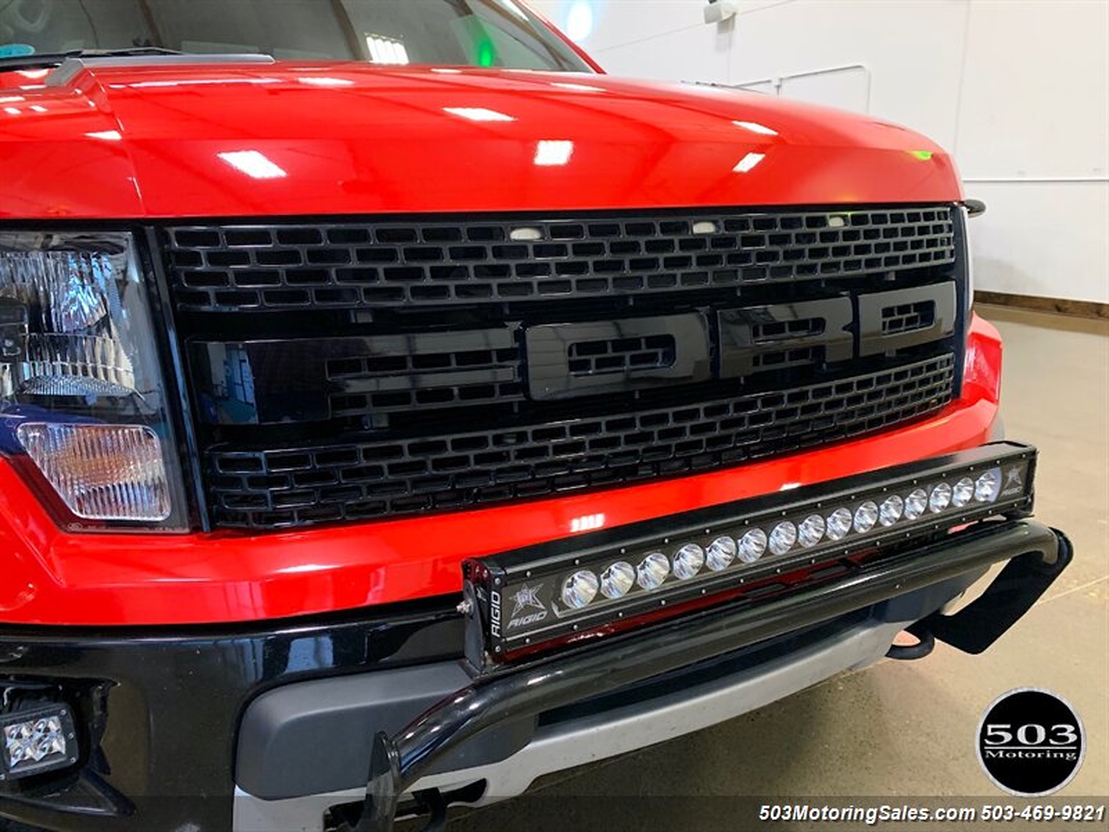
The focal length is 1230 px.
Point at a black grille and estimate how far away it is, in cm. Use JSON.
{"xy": [546, 350], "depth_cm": 152.7}
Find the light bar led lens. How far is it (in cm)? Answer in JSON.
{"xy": [750, 542], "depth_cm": 157.6}
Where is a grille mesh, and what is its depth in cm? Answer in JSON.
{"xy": [541, 255], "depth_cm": 151.0}
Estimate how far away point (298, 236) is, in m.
1.398
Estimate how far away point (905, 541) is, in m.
1.731
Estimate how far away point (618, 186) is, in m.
1.527
